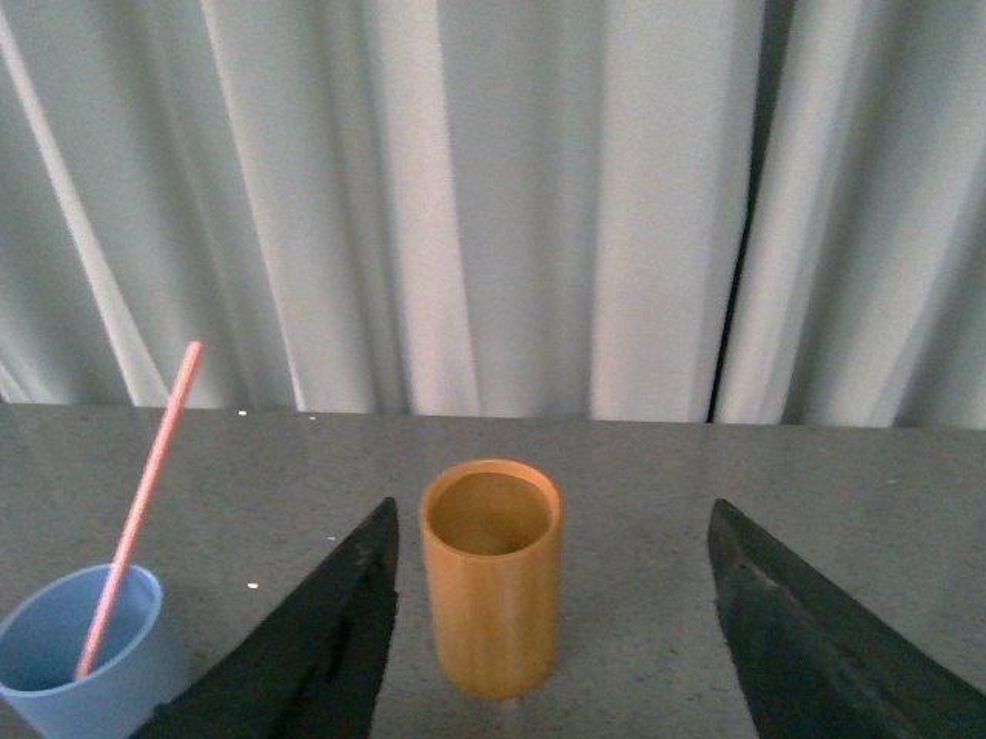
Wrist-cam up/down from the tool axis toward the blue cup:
down
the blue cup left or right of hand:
left
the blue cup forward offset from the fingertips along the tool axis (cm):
11.6
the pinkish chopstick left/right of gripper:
left
